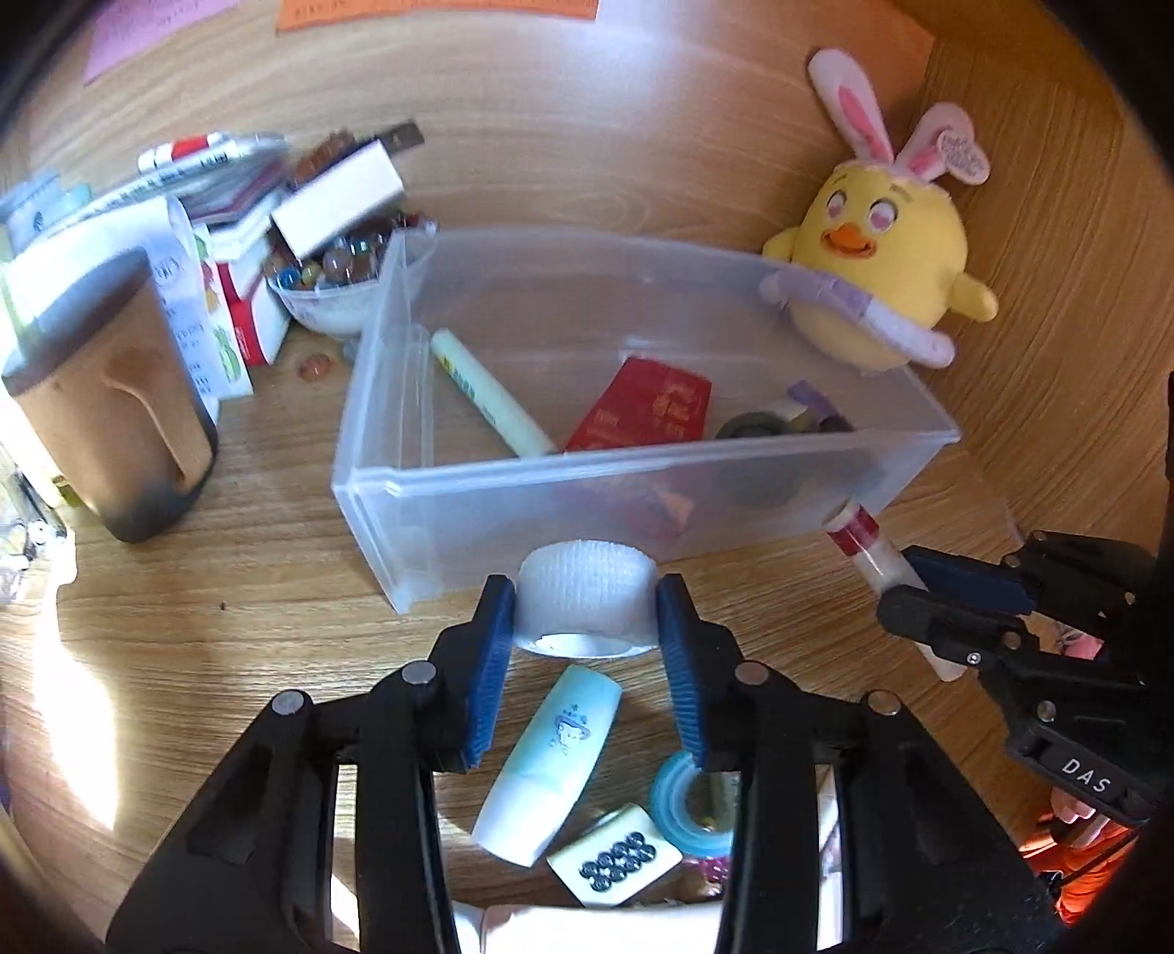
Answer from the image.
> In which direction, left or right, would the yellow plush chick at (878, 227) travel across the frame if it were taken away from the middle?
Right
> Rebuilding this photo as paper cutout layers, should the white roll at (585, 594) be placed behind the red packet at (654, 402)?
No
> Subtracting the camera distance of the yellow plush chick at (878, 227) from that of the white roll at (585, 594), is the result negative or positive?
Negative
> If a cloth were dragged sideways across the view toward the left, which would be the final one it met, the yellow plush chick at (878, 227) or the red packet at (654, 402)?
The red packet
